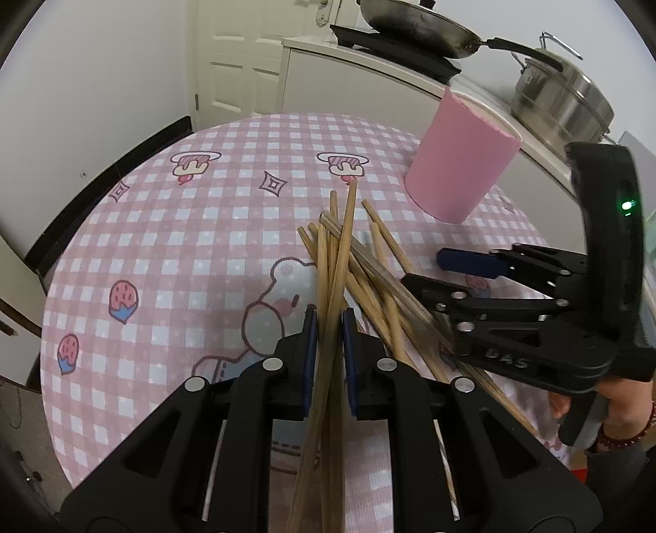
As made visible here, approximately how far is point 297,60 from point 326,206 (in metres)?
0.416

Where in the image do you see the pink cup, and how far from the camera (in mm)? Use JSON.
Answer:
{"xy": [461, 163], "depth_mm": 180}

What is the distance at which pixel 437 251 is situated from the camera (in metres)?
0.204

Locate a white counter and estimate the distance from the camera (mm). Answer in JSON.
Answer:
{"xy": [369, 74], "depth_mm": 379}

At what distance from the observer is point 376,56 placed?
398 millimetres

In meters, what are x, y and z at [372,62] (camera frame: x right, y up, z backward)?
(0.076, 0.343, -0.361)

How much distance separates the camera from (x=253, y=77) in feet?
3.195

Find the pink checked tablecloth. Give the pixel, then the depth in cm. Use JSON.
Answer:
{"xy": [197, 229], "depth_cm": 16.9}

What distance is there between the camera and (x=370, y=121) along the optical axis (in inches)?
12.61

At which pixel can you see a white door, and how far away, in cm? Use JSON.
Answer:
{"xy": [238, 61], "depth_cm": 92.6}

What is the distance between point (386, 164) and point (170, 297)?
240 mm

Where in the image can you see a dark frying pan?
(414, 29)

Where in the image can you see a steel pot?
(562, 98)

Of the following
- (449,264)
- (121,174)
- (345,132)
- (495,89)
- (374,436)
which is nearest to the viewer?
(374,436)

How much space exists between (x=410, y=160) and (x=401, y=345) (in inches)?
8.84

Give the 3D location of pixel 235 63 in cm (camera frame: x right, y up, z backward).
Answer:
(-46.9, 93.7, -93.7)

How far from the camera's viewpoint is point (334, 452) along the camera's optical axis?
0.095 m

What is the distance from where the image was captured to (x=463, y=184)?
19.3cm

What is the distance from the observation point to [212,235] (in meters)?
0.170

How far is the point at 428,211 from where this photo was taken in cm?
22.9

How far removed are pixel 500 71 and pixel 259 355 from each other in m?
0.996

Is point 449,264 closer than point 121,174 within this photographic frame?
Yes

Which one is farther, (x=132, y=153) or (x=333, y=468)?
(x=132, y=153)
